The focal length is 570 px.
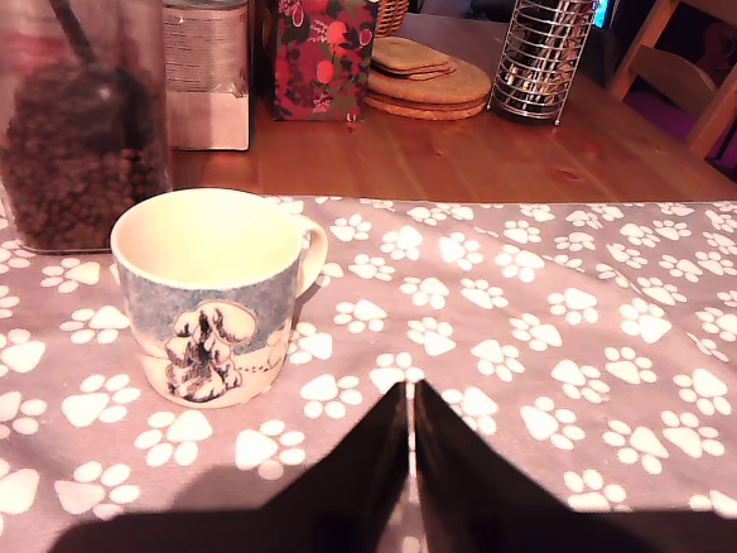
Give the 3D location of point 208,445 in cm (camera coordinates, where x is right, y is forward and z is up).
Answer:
(-7.3, 26.4, -7.7)

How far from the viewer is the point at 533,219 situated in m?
0.456

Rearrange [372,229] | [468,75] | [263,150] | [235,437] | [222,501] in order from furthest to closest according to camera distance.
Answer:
[468,75] → [263,150] → [372,229] → [235,437] → [222,501]

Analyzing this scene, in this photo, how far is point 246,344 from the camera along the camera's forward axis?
9.99 inches

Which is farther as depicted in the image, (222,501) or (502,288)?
(502,288)

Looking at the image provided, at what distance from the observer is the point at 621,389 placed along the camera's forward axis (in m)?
0.313

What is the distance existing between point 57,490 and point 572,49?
22.71 inches

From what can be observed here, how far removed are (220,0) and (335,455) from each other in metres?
0.444

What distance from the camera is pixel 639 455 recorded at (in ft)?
0.915

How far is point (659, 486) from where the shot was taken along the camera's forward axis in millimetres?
265

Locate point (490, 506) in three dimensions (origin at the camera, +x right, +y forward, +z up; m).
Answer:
(0.016, 0.076, -0.031)

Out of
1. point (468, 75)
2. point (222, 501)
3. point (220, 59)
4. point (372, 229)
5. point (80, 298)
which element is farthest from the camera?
point (468, 75)

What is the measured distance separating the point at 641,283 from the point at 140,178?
334 millimetres

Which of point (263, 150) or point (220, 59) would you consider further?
point (263, 150)

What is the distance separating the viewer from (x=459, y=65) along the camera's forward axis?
658 millimetres

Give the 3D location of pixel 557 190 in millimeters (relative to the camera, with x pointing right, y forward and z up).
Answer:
(169, 507, 78)

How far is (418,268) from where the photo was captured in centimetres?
39.0

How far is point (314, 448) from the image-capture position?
0.879 ft

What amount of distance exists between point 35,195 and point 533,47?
0.477 metres

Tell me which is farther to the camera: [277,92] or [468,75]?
[468,75]

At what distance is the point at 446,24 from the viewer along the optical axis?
3.272 feet

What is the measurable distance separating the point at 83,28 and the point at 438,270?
9.69 inches
